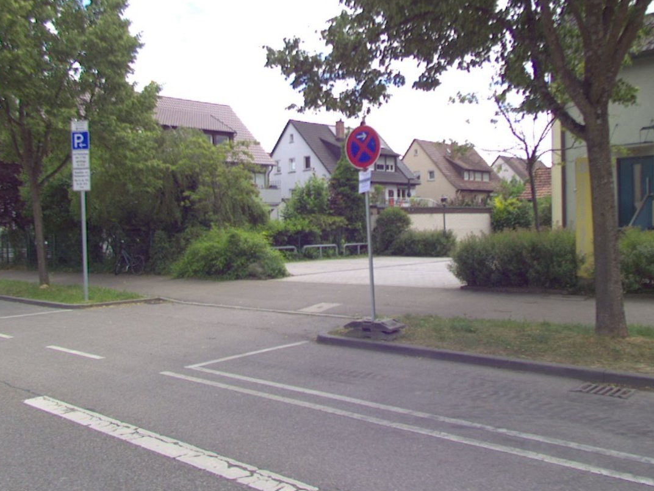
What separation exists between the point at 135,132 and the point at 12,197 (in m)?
10.4

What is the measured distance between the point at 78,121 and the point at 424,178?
176 feet

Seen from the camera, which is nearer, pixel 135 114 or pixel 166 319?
pixel 166 319

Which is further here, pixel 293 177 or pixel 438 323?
pixel 293 177

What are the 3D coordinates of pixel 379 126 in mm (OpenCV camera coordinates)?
(742, -1628, 8568)

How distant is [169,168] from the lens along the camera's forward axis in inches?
792

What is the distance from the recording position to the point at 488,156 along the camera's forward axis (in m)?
11.8

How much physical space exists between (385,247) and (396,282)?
13.5 metres

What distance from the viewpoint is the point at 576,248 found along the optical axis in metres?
11.7

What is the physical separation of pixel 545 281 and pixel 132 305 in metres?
9.06

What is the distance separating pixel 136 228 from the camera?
2228 centimetres

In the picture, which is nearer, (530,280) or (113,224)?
(530,280)

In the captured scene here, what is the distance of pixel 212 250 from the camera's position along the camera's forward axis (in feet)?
58.4

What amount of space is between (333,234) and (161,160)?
32.1 feet

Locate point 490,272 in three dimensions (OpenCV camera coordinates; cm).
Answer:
(332, 54, 1253)

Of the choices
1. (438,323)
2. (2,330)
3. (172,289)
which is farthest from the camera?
(172,289)

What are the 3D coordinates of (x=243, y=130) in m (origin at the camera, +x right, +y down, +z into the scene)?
(-6.61, -8.82, 47.76)

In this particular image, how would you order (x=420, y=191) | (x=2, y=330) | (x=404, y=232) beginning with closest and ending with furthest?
(x=2, y=330) → (x=404, y=232) → (x=420, y=191)

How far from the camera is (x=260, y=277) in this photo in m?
16.9

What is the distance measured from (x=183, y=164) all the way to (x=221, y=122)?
29777 mm

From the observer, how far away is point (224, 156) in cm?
1836

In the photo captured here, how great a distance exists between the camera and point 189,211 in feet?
75.0

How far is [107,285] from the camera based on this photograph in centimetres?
1875
